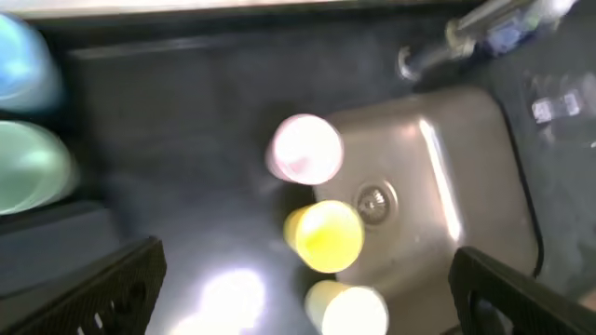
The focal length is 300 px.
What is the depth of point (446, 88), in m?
0.54
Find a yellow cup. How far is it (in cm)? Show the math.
Position in the image: (323, 229)
Edges: (303, 207), (353, 261)
Size in pixels = sqrt((353 - 303)^2 + (261 - 207)^2) = 74 px
True size: about 8.1 cm
Depth = focal length * true size / size in pixels = 300 * 8.1 / 74 = 32.8 cm
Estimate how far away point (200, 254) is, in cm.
36.2
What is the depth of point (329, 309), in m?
0.32
